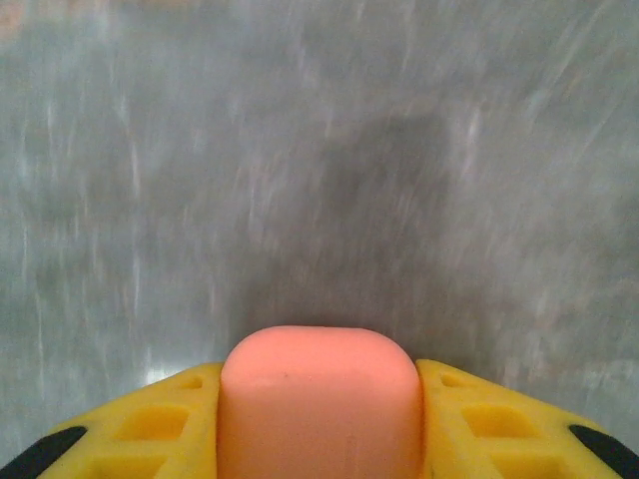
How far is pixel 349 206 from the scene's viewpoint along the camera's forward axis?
3.53 inches

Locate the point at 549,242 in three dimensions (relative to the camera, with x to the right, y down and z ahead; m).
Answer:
(0.049, 0.001, 0.085)

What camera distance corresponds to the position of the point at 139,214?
9.7cm

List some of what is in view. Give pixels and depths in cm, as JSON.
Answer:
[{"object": "pinkish-red pebble-shaped charging case", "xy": [319, 384], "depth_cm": 7.5}]

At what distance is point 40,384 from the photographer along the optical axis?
11.1cm

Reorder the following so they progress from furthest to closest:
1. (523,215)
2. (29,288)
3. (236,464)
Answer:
(29,288), (523,215), (236,464)

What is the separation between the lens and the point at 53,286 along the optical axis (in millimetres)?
105

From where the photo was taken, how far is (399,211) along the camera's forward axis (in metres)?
0.088

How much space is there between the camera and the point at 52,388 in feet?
0.363

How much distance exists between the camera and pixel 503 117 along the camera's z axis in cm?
8.2

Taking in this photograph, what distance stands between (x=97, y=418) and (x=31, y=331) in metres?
0.061

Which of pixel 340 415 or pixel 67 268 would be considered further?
pixel 67 268

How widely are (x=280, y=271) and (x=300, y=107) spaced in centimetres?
3.9

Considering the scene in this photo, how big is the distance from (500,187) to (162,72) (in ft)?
0.266

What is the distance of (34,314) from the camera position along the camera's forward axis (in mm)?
107

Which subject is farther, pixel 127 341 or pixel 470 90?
pixel 127 341

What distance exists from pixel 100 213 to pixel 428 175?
8.2 cm

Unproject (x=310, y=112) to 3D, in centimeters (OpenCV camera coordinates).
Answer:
(-0.3, -2.8, 8.7)
